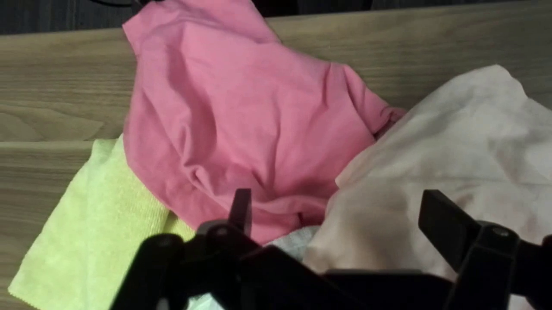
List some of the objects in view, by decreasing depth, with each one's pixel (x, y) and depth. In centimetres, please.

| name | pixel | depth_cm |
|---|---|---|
| yellow towel | [80, 258] | 28.0 |
| pink cloth | [219, 106] | 23.8 |
| light gray cloth | [295, 243] | 21.4 |
| beige cloth | [478, 140] | 18.4 |

